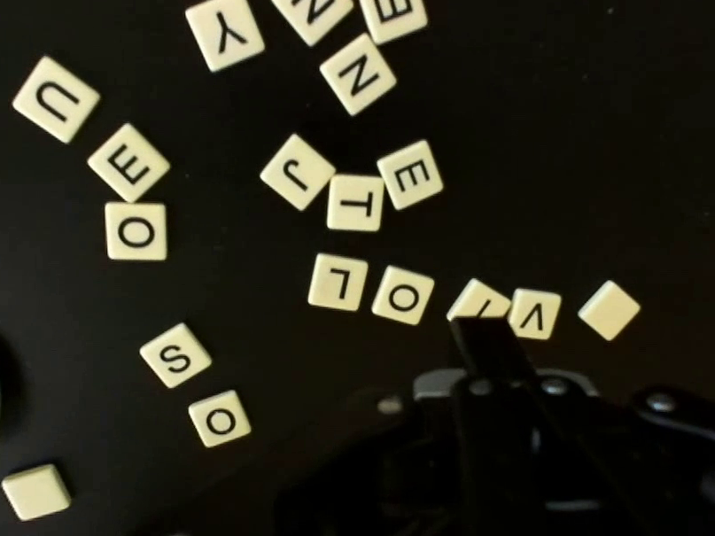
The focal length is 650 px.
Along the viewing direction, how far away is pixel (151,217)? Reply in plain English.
The camera is 21.8 cm from pixel (151,217).

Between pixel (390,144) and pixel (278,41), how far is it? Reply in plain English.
It comes to 4.9 cm.

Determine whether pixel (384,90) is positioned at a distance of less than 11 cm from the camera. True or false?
False

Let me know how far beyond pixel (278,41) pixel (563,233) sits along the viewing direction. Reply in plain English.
The gap is 3.7 cm.

